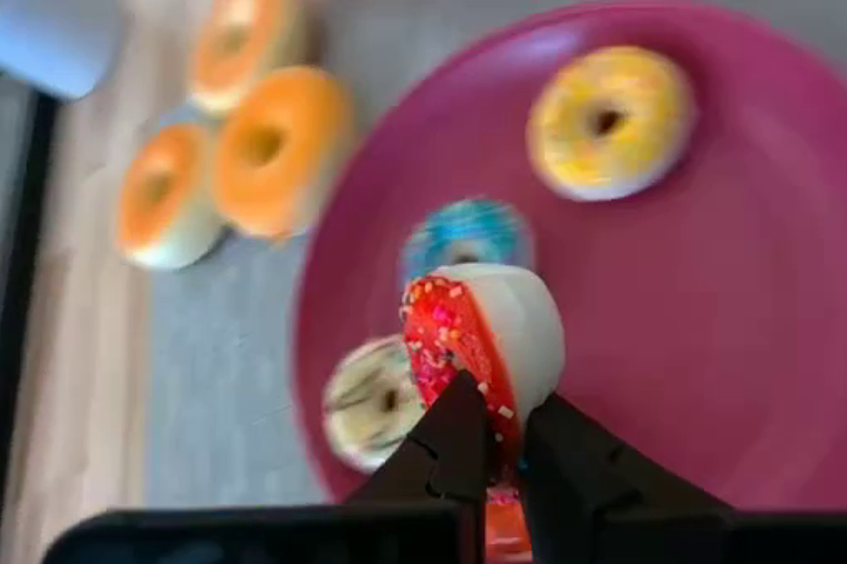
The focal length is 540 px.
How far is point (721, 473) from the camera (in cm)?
14.3
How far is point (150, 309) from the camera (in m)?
0.318
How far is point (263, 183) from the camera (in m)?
0.244
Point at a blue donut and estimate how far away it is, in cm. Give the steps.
Pixel: (469, 236)
Opposite edges: (403, 248), (527, 230)
Size in the image = √((527 − 403)² + (248 − 230)²) = 125 px
True size ≈ 4.7 cm
Depth = focal length × true size / size in the image = 540 × 4.7 / 125 = 20.3 cm
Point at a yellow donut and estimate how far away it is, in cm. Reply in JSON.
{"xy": [608, 121], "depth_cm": 17.7}
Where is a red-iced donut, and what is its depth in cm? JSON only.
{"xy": [477, 347], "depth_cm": 9.6}
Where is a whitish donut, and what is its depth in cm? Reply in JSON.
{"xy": [369, 398], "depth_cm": 19.2}
